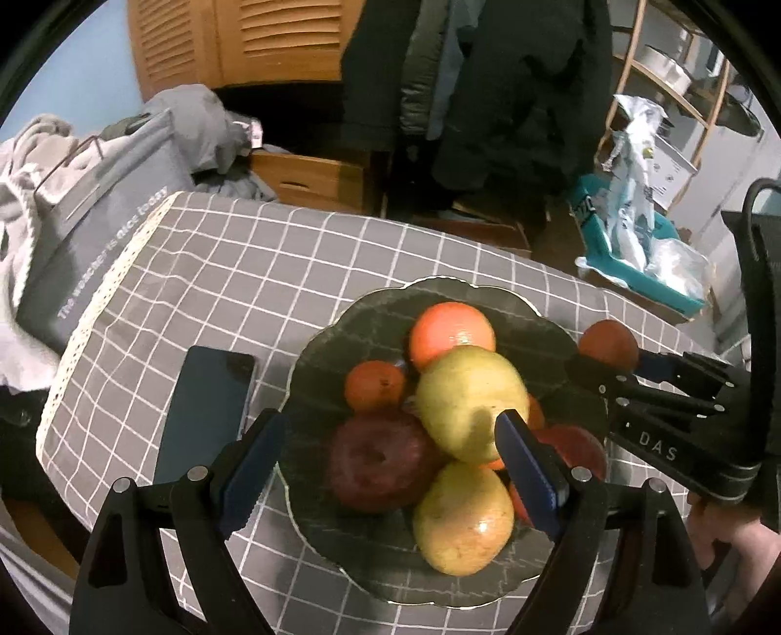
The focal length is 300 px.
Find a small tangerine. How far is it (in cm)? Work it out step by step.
Location: (375, 386)
Opposite edges: (344, 392), (405, 378)
Apparent size = √((405 − 344)² + (392 − 378)²) = 63 px
Physical size ≈ 4.5 cm
Depth = focal length × physical size ÷ apparent size = 300 × 4.5 ÷ 63 = 21.4 cm
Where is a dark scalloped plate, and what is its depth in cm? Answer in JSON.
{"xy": [342, 323], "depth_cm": 22.0}
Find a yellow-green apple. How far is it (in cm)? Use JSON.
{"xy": [471, 403], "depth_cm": 13.5}
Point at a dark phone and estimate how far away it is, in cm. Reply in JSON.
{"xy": [205, 415], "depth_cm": 20.6}
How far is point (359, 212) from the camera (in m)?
0.72
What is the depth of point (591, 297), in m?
0.28
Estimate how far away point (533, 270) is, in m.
0.29
